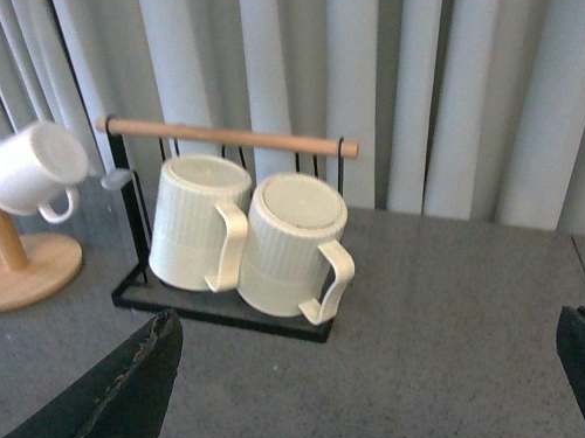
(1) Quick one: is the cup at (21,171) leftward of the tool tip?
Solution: Yes.
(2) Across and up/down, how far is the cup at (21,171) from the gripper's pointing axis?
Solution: 277mm to the left; 106mm down.
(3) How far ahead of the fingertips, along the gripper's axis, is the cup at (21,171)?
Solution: 306mm.
